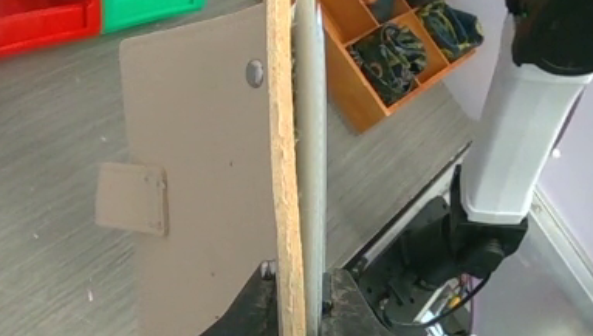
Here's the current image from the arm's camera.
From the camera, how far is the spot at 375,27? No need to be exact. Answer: 78 cm.
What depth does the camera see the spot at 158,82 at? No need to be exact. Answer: 19 cm.
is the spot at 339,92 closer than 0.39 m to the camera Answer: No.
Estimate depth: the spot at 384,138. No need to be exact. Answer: 78 cm.
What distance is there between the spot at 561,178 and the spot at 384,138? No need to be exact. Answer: 30 cm.
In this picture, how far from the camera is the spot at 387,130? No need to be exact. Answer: 79 cm.
